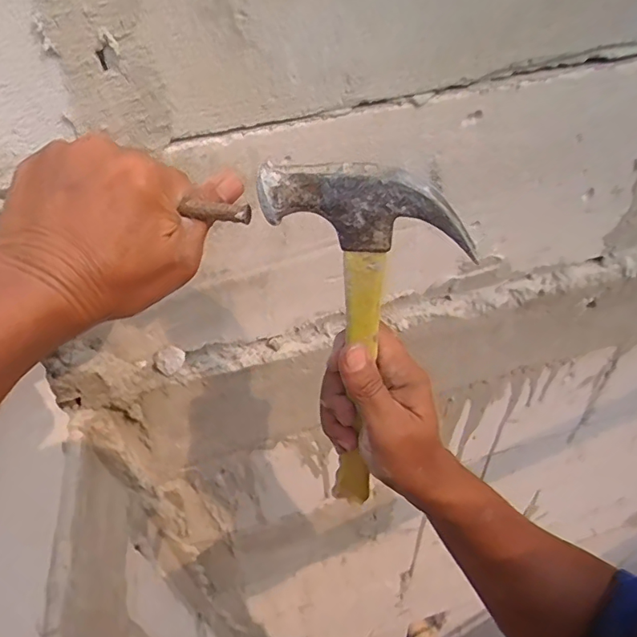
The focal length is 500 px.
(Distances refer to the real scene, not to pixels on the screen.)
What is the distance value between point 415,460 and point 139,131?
275mm

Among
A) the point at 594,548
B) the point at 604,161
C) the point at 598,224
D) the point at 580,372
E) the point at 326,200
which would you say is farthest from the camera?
the point at 594,548

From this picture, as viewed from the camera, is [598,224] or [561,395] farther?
[561,395]

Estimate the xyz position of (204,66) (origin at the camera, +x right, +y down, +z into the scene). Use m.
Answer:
(-0.071, -0.157, 0.311)

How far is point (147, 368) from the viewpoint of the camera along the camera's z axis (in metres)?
0.456

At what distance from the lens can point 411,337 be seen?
1.673 feet

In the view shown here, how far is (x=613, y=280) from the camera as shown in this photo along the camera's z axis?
556 mm

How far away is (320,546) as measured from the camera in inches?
32.93

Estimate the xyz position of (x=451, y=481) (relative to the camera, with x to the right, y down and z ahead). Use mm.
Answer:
(92, 113, 346)

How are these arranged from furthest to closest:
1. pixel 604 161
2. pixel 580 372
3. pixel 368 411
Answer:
1. pixel 580 372
2. pixel 604 161
3. pixel 368 411

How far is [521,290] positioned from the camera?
20.91 inches

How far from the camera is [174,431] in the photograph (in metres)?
0.502

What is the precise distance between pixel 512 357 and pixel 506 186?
23.2cm

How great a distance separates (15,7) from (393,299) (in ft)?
1.177

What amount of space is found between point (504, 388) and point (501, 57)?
1.301ft

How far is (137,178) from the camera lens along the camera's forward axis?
234 mm

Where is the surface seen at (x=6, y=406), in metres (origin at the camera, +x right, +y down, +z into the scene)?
(-0.196, 0.055, 0.316)

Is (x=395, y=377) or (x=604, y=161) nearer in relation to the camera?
(x=395, y=377)

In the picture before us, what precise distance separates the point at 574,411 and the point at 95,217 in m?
0.719

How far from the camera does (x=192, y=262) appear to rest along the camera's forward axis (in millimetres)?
260

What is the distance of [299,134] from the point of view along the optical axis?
35.8cm

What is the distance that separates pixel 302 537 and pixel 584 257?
571mm

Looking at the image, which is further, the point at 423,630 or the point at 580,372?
the point at 423,630
